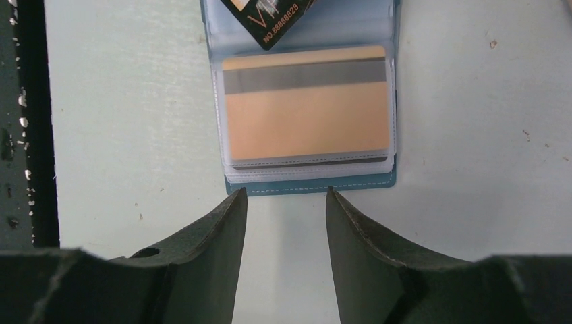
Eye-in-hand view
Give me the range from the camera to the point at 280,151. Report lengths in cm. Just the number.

15.6

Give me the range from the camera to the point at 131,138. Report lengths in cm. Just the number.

17.6

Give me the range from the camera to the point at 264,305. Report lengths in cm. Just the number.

20.8

